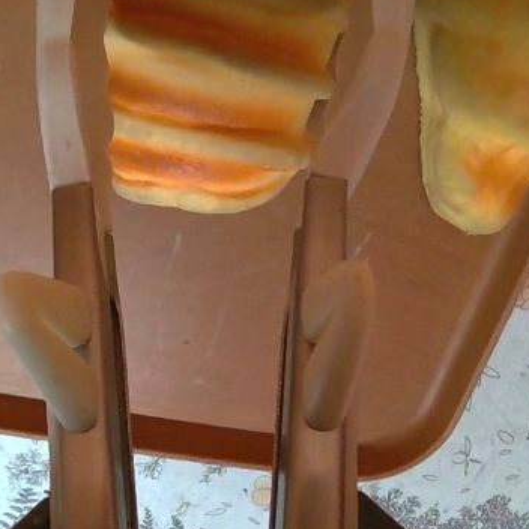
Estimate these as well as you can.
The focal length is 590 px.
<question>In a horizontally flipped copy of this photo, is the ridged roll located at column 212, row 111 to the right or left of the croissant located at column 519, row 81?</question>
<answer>Right.</answer>
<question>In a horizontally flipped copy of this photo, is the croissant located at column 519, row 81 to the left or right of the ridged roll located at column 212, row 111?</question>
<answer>Left.</answer>
